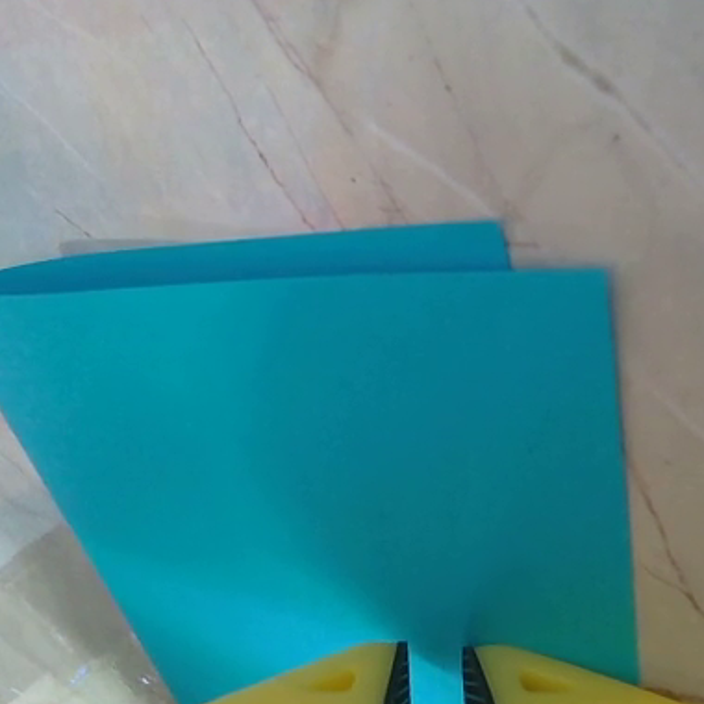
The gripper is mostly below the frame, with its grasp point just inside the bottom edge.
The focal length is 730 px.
how far away is the blue paper @ column 299, row 471 from the camera in this shot
In cm, please. No need to be exact.
=> 9cm
Is the blue paper @ column 299, row 471 rightward of where the gripper currently is? Write 1 for yes and 0 for no.
=> 0
